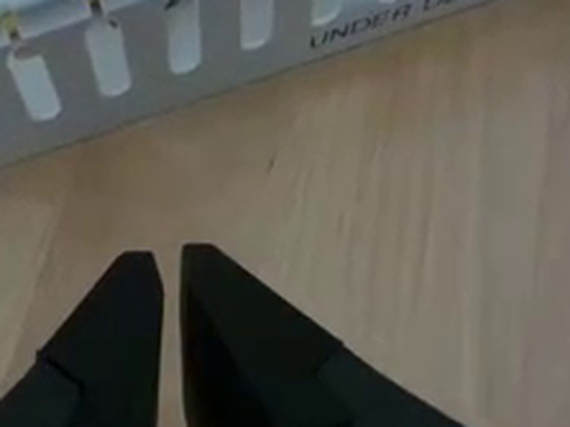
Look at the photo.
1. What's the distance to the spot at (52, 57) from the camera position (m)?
0.13 m
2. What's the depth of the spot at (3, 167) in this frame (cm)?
16 cm
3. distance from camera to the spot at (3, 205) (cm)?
15 cm
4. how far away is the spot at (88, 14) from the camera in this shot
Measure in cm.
13 cm
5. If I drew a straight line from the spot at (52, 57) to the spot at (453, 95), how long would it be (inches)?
3 in
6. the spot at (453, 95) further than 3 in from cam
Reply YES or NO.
YES
